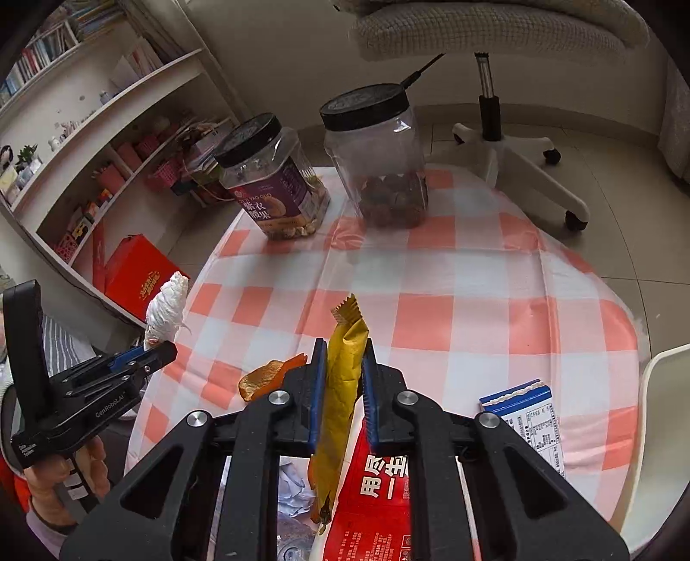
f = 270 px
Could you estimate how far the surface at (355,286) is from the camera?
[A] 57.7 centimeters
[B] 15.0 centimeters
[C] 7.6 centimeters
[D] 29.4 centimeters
[D] 29.4 centimeters
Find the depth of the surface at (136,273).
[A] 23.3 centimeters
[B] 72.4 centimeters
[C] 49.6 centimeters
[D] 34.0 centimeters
[B] 72.4 centimeters
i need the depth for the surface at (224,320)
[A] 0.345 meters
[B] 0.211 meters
[A] 0.345 meters
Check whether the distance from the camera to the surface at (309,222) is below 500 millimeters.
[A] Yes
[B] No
[A] Yes
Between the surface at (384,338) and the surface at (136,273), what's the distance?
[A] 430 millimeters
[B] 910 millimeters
[B] 910 millimeters
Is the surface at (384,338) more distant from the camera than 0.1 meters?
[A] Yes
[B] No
[A] Yes
